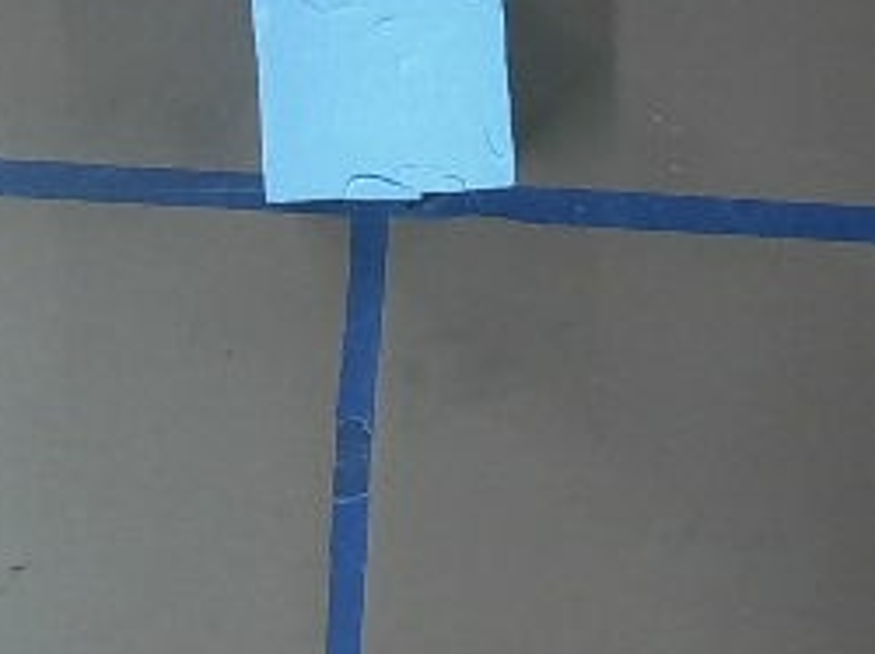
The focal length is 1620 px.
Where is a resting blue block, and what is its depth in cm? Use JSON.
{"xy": [379, 26], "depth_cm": 37.7}
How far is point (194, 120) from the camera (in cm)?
43.7
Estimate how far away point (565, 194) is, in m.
0.443
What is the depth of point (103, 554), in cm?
46.0
